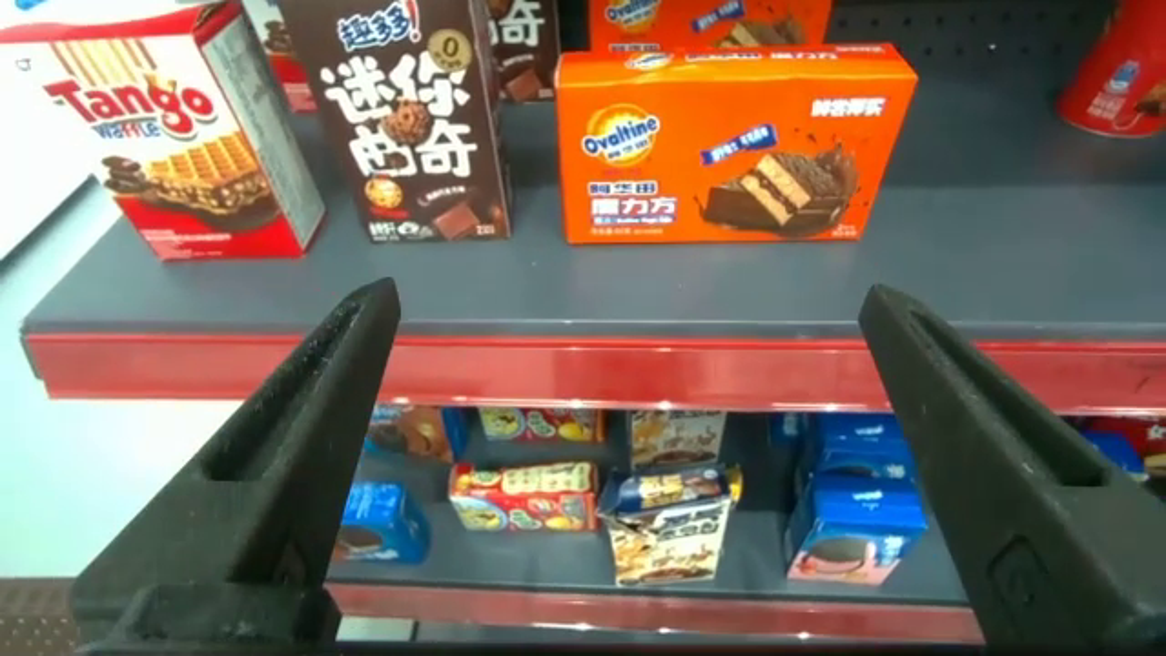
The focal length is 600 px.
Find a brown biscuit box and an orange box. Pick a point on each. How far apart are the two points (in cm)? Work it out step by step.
Brown biscuit box: pixel (394, 53), depth ≈ 27.9 cm
Orange box: pixel (726, 144), depth ≈ 30.6 cm
Offset across the image ≈ 16.6 cm
Depth offset = 30.6 − 27.9 = 2.7 cm
Total distance = √(offset across the image² + depth offset²) = √(16.6² + 2.7²) = 16.8 cm
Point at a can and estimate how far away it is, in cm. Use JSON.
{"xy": [1112, 102], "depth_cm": 39.7}
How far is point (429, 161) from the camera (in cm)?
32.5
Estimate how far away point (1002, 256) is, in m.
0.340
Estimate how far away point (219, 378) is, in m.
0.342
